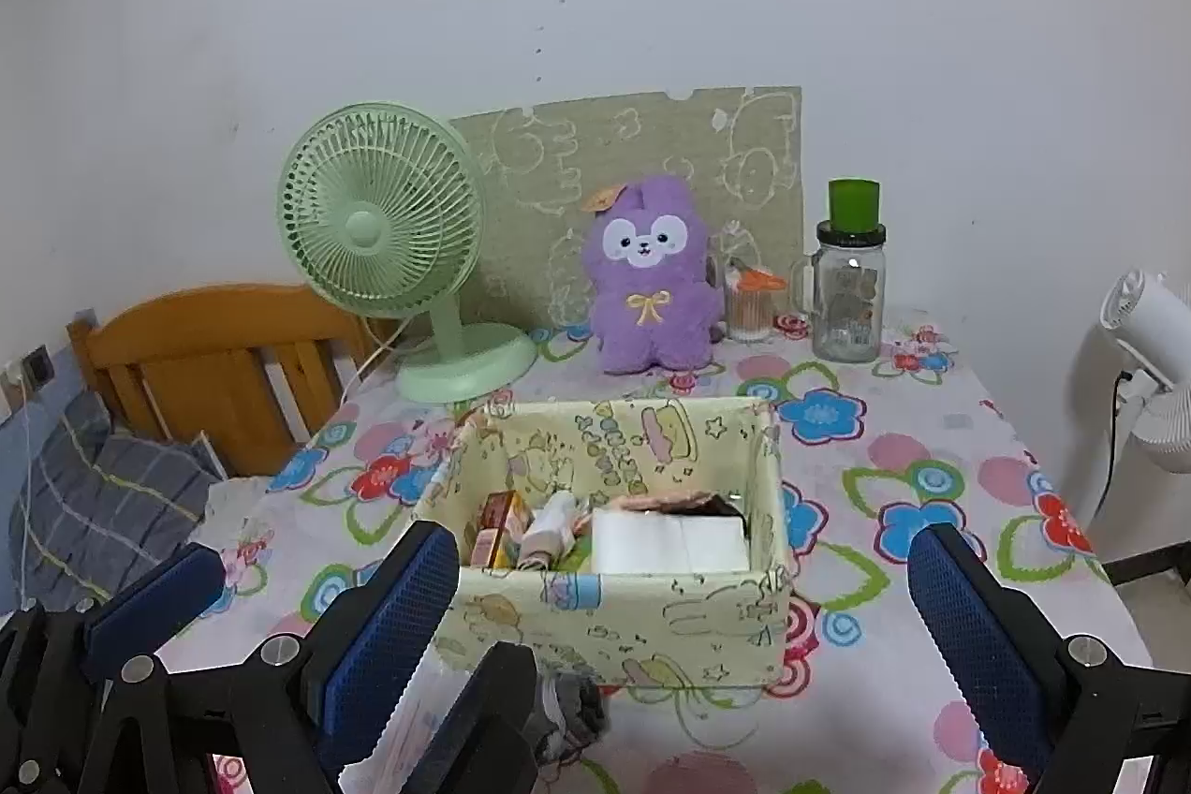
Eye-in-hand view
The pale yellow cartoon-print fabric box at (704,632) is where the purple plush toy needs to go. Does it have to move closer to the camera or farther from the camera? closer
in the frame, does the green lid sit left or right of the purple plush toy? right
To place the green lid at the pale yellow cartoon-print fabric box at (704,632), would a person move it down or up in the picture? down
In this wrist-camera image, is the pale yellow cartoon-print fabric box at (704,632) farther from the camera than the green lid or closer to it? closer
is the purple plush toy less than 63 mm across No
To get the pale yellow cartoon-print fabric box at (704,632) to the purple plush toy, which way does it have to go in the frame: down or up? up
